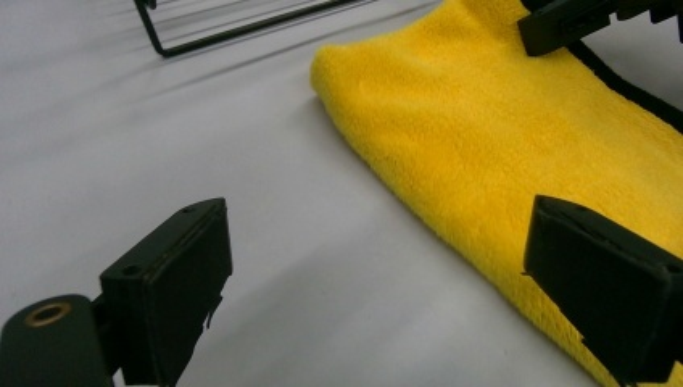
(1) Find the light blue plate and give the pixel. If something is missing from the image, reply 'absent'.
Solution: absent
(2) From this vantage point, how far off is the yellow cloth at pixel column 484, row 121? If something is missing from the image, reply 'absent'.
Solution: 17.7 cm
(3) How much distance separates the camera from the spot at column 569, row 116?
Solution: 19.0 cm
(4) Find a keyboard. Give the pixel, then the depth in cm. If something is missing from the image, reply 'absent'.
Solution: absent
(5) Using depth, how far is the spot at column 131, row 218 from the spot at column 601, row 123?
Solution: 24.0 cm
